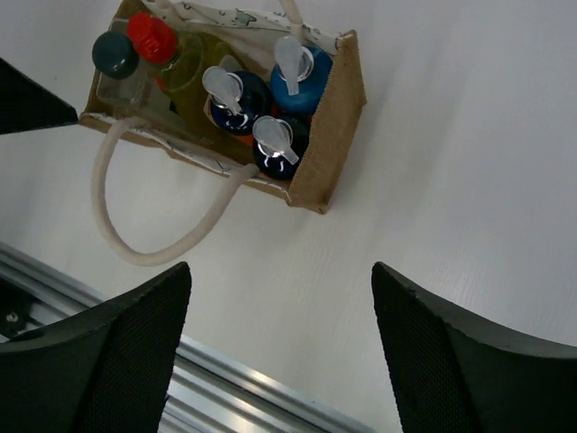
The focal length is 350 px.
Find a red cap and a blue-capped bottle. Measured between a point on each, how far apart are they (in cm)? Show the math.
Red cap: at (155, 41), depth ≈ 24.5 cm
Blue-capped bottle: at (299, 76), depth ≈ 25.7 cm
Offset across the image ≈ 10.4 cm
Depth offset = 25.7 - 24.5 = 1.2 cm
Straight-line distance = sqrt(offset across the image^2 + depth offset^2) = sqrt(10.4^2 + 1.2^2) = 10.5 cm
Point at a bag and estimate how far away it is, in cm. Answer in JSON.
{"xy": [251, 32], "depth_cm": 29.8}
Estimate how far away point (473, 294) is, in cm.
37.3
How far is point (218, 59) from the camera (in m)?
0.316
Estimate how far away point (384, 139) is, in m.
0.400
